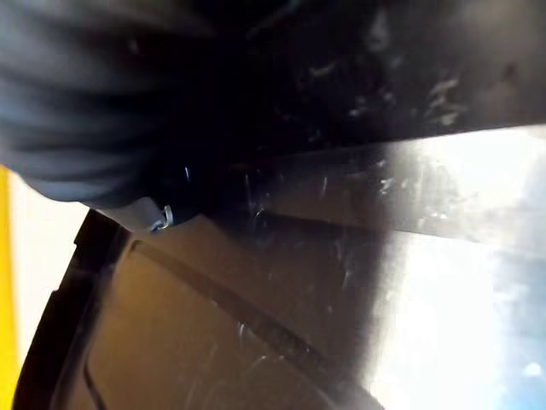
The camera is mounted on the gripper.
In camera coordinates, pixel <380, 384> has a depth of 0.071 metres.
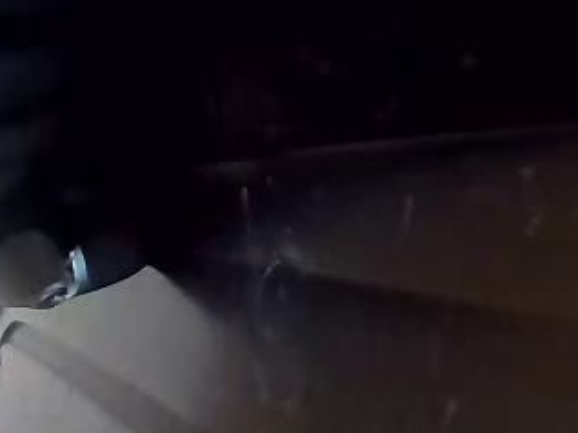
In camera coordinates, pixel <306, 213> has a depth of 0.082 metres.
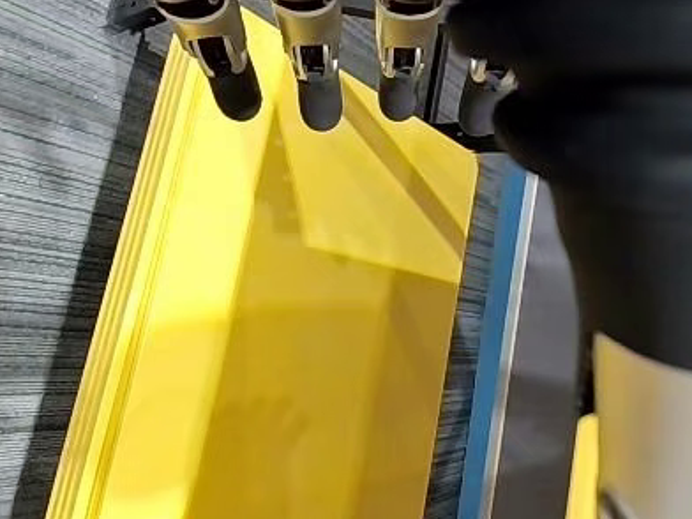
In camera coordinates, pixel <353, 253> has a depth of 0.551 metres.
